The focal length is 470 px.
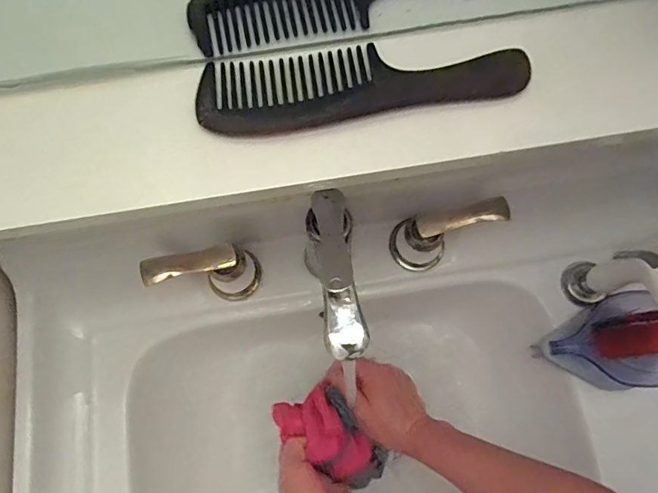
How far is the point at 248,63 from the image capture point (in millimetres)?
285

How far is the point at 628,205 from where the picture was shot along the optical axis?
541 mm

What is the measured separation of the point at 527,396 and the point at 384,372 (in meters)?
0.188

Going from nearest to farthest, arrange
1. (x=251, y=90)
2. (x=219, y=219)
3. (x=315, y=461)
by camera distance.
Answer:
(x=251, y=90) → (x=315, y=461) → (x=219, y=219)

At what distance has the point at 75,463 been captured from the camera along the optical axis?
1.586ft

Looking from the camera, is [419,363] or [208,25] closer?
[208,25]

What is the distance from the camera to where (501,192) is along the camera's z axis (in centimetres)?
55.4

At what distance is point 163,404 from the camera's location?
1.806 ft

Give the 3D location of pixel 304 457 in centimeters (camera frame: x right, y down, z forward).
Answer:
(-2.4, 20.7, 46.2)

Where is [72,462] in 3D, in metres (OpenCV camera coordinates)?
(-0.268, 0.226, 0.482)

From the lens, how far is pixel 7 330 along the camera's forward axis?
48.0 cm

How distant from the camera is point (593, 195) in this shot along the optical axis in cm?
54.7

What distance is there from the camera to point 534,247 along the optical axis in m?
0.571

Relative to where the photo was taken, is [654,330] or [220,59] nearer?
[220,59]

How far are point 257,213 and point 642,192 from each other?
0.429 meters

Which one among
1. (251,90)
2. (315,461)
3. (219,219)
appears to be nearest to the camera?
(251,90)

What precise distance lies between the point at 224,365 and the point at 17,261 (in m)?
0.263

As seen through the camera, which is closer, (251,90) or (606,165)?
(251,90)

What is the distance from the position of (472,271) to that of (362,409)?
21.5cm

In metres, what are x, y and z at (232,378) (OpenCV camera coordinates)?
(-0.123, 0.170, 0.600)

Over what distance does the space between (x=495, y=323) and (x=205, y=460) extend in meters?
0.389

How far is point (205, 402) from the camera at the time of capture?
0.579 metres

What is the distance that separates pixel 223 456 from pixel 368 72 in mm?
488
